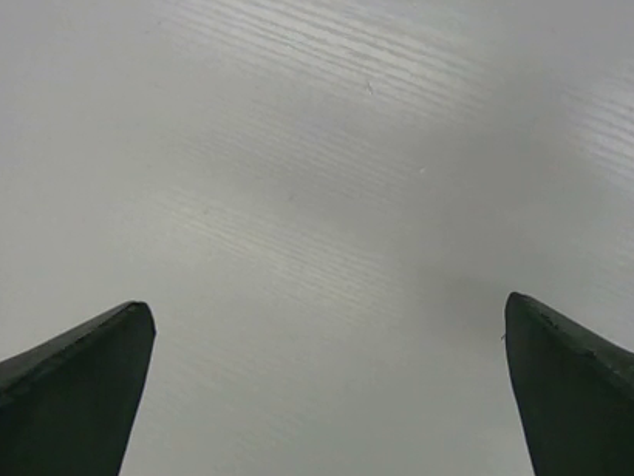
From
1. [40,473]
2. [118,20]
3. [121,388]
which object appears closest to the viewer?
[40,473]

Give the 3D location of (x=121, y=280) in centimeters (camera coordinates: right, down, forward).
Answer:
(-11.3, 2.5, 36.0)

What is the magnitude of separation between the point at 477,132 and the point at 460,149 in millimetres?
11

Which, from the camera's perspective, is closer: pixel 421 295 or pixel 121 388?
pixel 121 388

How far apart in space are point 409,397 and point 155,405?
0.16 meters

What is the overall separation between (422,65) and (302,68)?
0.195 feet

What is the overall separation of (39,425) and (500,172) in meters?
0.22

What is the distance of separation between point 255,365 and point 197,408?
50 mm

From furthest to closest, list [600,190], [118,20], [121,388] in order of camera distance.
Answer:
[118,20]
[600,190]
[121,388]

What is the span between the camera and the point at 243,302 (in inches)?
13.05

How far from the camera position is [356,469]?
0.32m

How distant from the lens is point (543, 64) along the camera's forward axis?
256 mm

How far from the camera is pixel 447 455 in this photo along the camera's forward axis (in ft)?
0.98

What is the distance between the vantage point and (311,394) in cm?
32.5

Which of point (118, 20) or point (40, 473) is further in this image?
point (118, 20)

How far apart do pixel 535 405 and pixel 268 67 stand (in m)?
0.23

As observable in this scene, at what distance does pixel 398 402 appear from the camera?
0.31 metres

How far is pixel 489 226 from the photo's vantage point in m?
0.28

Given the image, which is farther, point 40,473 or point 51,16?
point 51,16

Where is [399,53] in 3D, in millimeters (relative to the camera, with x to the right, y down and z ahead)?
(38, -85, 278)

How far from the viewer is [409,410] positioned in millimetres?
304

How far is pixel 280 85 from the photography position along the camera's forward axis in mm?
302

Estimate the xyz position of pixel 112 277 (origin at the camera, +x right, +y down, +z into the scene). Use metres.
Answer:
(-0.119, 0.023, 0.362)
